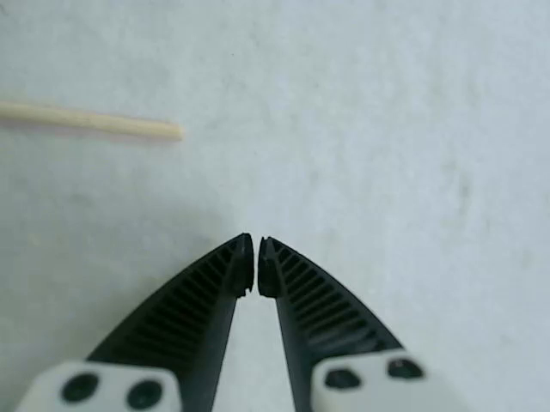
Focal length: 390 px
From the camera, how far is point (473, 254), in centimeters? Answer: 24.1 cm
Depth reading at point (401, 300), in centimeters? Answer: 22.4 cm
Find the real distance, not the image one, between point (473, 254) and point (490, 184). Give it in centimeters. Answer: 4.5 cm
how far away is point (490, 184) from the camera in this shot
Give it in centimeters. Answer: 24.2 cm
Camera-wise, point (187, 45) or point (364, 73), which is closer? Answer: Point (187, 45)
